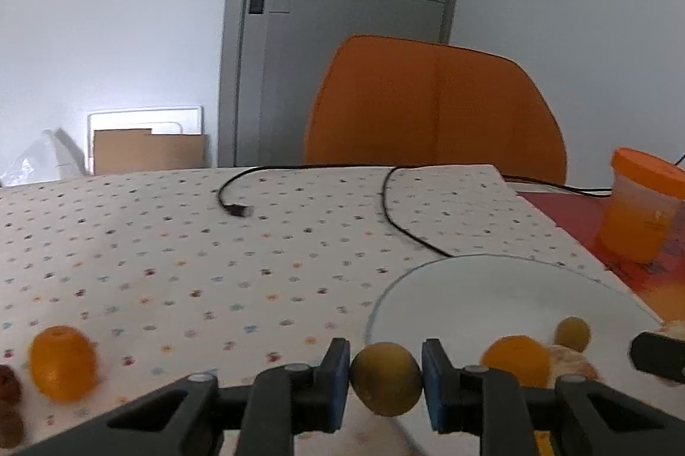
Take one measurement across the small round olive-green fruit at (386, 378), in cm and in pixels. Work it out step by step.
Actual size ~ 2.4 cm
Endpoints: (386, 342), (386, 417)
Apparent size = 417 - 342 = 75 px
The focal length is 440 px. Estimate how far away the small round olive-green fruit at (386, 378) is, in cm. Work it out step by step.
Depth = focal length * actual size / apparent size = 440 * 2.4 / 75 = 14.1 cm
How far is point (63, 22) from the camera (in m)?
1.096
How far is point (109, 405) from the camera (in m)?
0.187
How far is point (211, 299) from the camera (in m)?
0.278
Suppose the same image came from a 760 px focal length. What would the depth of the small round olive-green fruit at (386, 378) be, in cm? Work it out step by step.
Depth = focal length * actual size / apparent size = 760 * 2.4 / 75 = 24.3 cm
